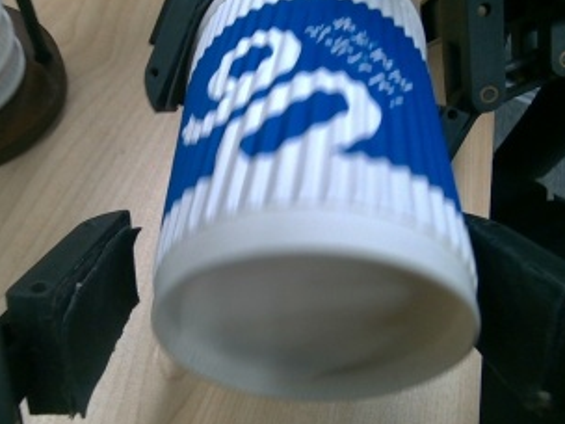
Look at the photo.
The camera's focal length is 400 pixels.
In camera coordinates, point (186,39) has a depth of 115 mm.
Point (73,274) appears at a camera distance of 67 mm.
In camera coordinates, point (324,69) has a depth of 67 mm.
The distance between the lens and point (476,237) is 85 mm.
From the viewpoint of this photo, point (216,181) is 61 mm away.
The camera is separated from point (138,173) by 190 mm.
